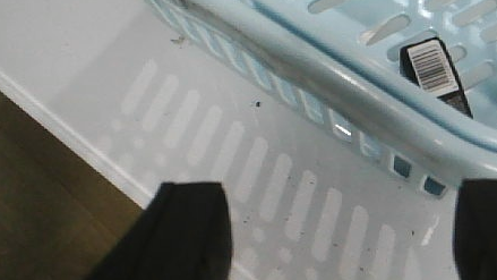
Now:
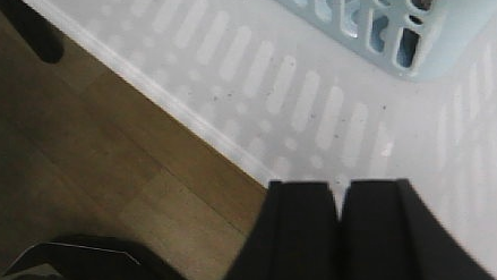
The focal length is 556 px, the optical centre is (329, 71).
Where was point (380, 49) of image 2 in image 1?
[406, 176]
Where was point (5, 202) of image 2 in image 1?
[39, 249]
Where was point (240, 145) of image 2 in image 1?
[258, 279]
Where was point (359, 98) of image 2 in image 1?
[385, 219]
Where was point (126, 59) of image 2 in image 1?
[137, 181]
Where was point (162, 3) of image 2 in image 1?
[174, 116]
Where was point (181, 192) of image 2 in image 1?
hidden
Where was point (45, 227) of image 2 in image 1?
[79, 274]
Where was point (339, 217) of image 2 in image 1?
on the gripper
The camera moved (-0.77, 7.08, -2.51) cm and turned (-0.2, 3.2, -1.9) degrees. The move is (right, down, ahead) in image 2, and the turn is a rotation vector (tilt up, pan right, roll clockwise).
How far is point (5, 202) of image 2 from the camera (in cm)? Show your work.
Same point in image 1: (39, 249)
Lens distortion: small
Without the rotation = (39, 249) rotated by (0.2, -3.2, 1.9) degrees = (-7, 242)
Shift in y = 242 - 202 = 40 px
Pixels from centre = 242 - 71 = 171 px
Depth = (focal length * move down - pixels from centre * move ahead) / shift = (556 * 7.08 - 171 * (-2.51)) / 40 = (3936.48 - (-429.21)) / 40 = 4365.69 / 40 = 109.1 cm
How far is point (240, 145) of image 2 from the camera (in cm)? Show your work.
Same point in image 1: (258, 279)
Lens distortion: small
Without the rotation = (258, 279) rotated by (0.2, -3.2, 1.9) degrees = (219, 276)
Shift in y = 276 - 145 = 131 px
Pixels from centre = 276 - 71 = 205 px
Depth = (focal length * move down - pixels from centre * move ahead) / shift = (556 * 7.08 - 205 * (-2.51)) / 131 = (3936.48 - (-514.55)) / 131 = 4451.03 / 131 = 34.0 cm
